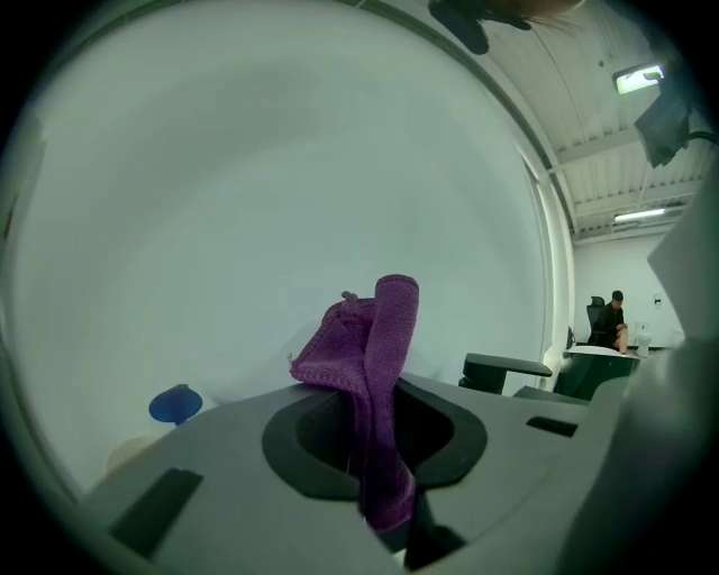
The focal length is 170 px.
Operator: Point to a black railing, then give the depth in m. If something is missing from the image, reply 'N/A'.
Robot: N/A
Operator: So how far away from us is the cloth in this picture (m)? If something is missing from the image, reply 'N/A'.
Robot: 0.089 meters
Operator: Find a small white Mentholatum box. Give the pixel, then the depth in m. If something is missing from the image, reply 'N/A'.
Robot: N/A
